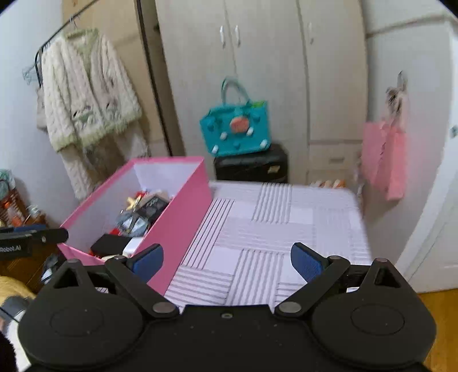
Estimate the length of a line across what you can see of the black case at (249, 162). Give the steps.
Actual size ≈ 35.5 cm
Endpoints: (213, 162), (288, 163)
Size in pixels = √((288 - 213)² + (163 - 162)²) = 75 px
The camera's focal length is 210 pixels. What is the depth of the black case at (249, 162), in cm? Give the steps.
Depth = focal length · actual size / size in pixels = 210 · 35.5 / 75 = 99.4 cm
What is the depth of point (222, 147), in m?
1.003
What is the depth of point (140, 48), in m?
0.974
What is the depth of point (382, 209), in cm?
84.2
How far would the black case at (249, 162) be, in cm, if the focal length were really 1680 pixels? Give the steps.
Depth = focal length · actual size / size in pixels = 1680 · 35.5 / 75 = 795.2 cm
